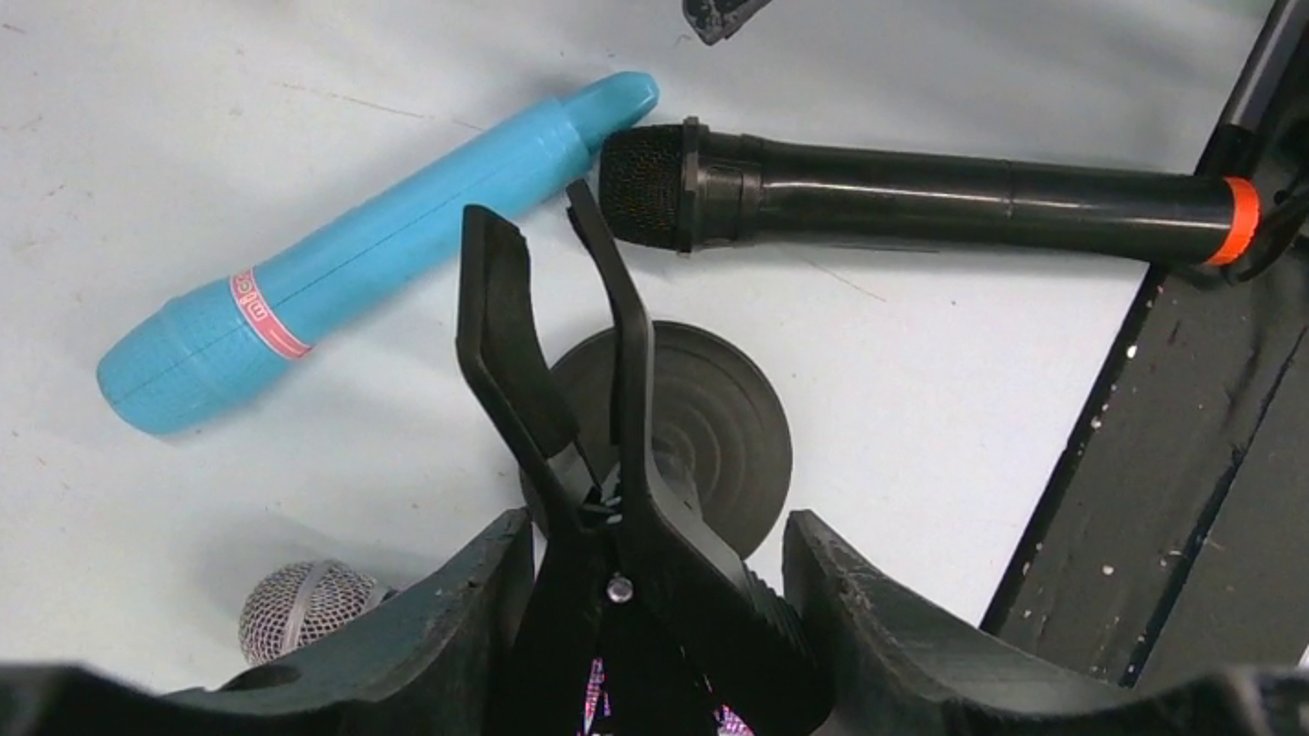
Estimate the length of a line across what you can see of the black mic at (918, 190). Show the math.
True span: about 24.0 cm
Endpoints: (601, 182), (1258, 199)
Span in pixels = sqrt((1258 - 601)^2 + (199 - 182)^2) = 657 px
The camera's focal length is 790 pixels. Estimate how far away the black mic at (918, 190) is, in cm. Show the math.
Depth = focal length * true span / span in pixels = 790 * 24.0 / 657 = 28.9 cm
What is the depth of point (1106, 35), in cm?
31.5
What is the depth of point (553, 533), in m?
0.11
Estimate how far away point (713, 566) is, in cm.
10.6
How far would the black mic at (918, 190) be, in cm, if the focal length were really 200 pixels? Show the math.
Depth = focal length * true span / span in pixels = 200 * 24.0 / 657 = 7.3 cm
